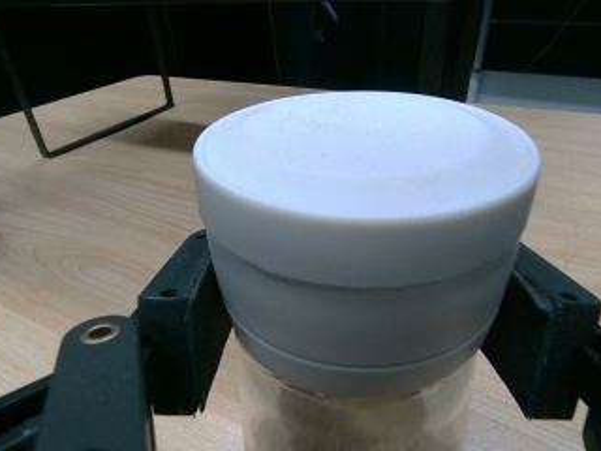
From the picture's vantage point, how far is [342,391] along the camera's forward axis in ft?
0.231

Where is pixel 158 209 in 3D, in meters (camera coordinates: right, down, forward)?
(-0.095, -0.011, 0.277)

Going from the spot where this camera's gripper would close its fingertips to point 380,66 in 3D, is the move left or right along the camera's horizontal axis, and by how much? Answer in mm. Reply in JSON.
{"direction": "right", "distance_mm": 429}

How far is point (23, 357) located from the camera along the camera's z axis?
177mm

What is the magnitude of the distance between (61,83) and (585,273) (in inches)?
48.12

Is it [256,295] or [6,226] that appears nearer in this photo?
[256,295]

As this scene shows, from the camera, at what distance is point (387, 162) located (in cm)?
6.2

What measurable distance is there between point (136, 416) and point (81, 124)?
17.91 inches

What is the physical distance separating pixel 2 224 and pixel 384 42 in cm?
222.6

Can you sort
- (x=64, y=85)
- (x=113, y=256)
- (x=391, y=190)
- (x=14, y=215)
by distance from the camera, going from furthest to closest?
(x=64, y=85), (x=14, y=215), (x=113, y=256), (x=391, y=190)

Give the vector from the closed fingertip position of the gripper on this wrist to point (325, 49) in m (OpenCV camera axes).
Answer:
(0.105, -0.812, 1.753)

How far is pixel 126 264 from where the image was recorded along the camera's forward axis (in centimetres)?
22.8

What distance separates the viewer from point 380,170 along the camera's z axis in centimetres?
6.0

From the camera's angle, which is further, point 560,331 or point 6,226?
point 6,226

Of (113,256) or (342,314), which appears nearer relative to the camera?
(342,314)

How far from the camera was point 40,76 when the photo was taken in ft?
3.377

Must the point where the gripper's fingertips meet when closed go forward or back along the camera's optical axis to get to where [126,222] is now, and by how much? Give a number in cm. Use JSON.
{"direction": "forward", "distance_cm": 15.2}

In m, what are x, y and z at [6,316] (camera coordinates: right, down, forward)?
(-0.140, 0.044, 0.199)

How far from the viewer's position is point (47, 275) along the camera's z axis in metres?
0.223

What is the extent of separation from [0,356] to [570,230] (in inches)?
11.82

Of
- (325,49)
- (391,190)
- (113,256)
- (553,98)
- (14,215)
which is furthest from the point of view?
(325,49)

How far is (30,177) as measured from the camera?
33.3 cm

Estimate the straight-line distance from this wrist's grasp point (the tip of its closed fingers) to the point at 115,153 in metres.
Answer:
0.317

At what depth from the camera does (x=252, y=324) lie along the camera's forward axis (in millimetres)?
71

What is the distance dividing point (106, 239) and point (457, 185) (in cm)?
23.9

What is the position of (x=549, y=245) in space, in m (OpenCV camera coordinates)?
(0.142, 0.011, 0.228)

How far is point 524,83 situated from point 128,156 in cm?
162.3
